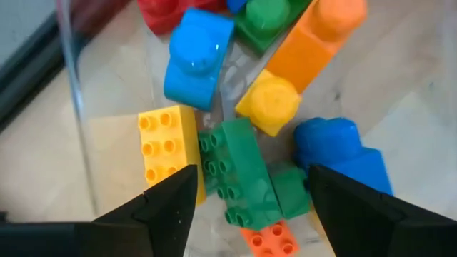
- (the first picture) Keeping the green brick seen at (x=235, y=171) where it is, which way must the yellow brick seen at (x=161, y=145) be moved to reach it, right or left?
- Right
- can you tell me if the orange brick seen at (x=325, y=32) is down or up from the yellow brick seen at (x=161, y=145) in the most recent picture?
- Up
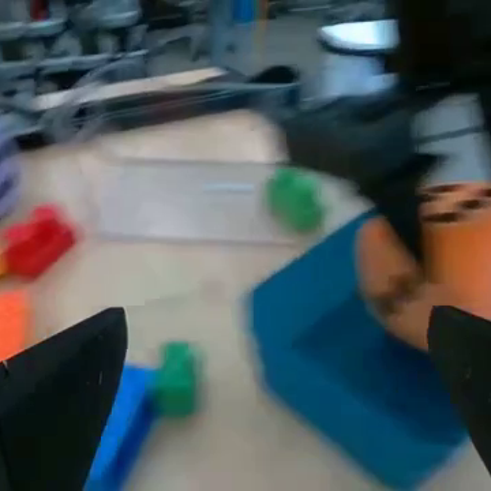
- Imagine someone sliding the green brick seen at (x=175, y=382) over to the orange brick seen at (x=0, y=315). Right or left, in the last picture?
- Left
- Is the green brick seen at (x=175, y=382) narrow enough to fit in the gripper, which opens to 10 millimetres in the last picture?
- No
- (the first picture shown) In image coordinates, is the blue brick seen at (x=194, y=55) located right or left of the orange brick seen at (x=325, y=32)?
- Left
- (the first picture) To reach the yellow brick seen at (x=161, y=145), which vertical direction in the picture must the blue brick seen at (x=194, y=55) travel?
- Down
